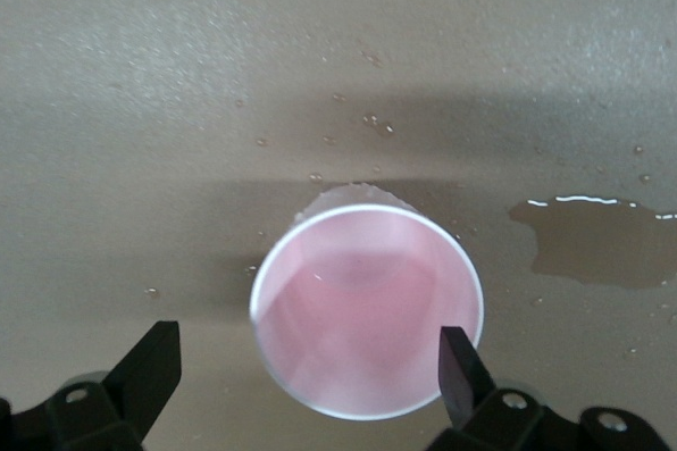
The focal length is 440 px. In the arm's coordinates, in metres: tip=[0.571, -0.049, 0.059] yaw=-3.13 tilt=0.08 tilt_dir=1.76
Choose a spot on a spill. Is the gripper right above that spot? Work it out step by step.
Spill: pixel (595, 240)
Spot straight below the gripper: (314, 300)
Gap right in the picture ≈ 0.147 m
Gap up in the picture ≈ 0.017 m
Picture right, in the arm's axes = (cos(yaw), sin(yaw)) = (cos(-3.13), sin(-3.13)) = (-1.000, -0.012)
Picture up, in the arm's axes = (-sin(yaw), cos(yaw)) = (0.012, -1.000)
Move = gap right × picture right + gap up × picture up = 0.147 × (-1.000, -0.012) + 0.017 × (0.012, -1.000) = (-0.147, -0.019) m
Goal = tip + move = (0.571, -0.049) + (-0.147, -0.019) = (0.424, -0.068) m
Length of the move = √((-0.147)² + (-0.019)²) = 0.148 m
Lined up (within 0.02 m)? 0.148 ≥ 0.02, so no
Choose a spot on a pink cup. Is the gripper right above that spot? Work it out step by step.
Pink cup: pixel (348, 343)
Spot straight below the gripper: (314, 300)
Gap right in the picture ≈ 0.015 m
Gap up in the picture ≈ -0.015 m
Picture right, in the arm's axes = (cos(yaw), sin(yaw)) = (cos(-3.13), sin(-3.13)) = (-1.000, -0.012)
Picture up, in the arm's axes = (-sin(yaw), cos(yaw)) = (0.012, -1.000)
Move = gap right × picture right + gap up × picture up = 0.015 × (-1.000, -0.012) + (-0.015) × (0.012, -1.000) = (-0.015, 0.015) m
Goal = tip + move = (0.571, -0.049) + (-0.015, 0.015) = (0.556, -0.034) m
Length of the move = √((-0.015)² + 0.015²) = 0.021 m
Lined up (within 0.02 m)? 0.021 ≥ 0.02, so no
